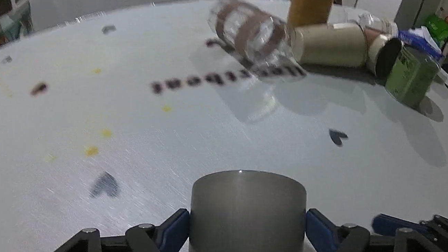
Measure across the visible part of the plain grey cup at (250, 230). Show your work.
Real size ≈ 6.0 cm
Edges: (190, 228), (304, 232)
Apparent size = sqrt((304 - 190)^2 + (232 - 228)^2) = 114 px
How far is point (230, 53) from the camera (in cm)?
37.2
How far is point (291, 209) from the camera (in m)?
0.13
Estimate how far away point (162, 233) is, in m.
0.10
